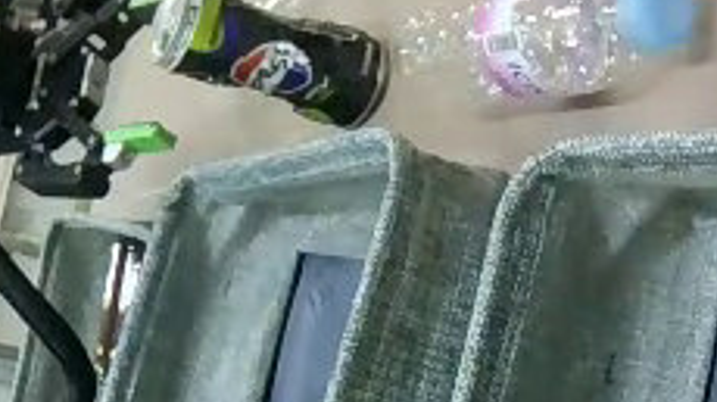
[request] How wide is the dark can @ 322,70 where the fingers would close on it?
[reply] 1.8 in.
[request] Longest side of the dark can @ 322,70 — how long?
[reply] 5.5 in.
[request] Measure how far the dark can @ 322,70 and the bottle @ 559,32 are from each other.
[reply] 8.8 in.
[request] Please report the distance between the lens and the dark can @ 322,70.
[reply] 25.2 in.
